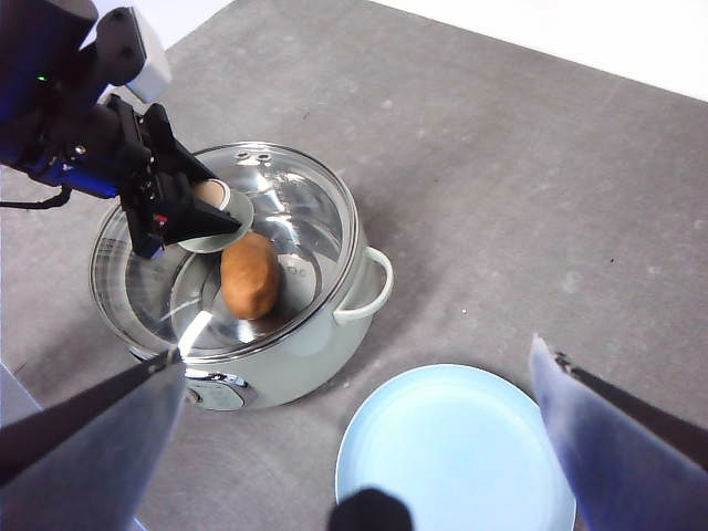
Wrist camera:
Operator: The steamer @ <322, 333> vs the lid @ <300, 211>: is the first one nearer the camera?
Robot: Yes
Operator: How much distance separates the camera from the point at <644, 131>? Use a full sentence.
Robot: The distance between the lens and the point at <644, 131> is 630 millimetres.
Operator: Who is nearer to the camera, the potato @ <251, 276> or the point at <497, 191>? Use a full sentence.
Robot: Out of the potato @ <251, 276> and the point at <497, 191>, closest to the camera is the potato @ <251, 276>.
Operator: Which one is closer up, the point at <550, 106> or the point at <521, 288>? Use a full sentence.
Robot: Of the point at <550, 106> and the point at <521, 288>, nearest the camera position is the point at <521, 288>.
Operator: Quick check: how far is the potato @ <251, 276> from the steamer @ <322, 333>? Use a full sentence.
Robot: Going straight from the potato @ <251, 276> to the steamer @ <322, 333> covers 96 millimetres.
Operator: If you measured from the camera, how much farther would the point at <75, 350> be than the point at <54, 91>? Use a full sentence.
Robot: The range offset of the point at <75, 350> beyond the point at <54, 91> is 271 millimetres.
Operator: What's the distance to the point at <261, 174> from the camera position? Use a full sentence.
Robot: The camera sees the point at <261, 174> at a depth of 509 millimetres.
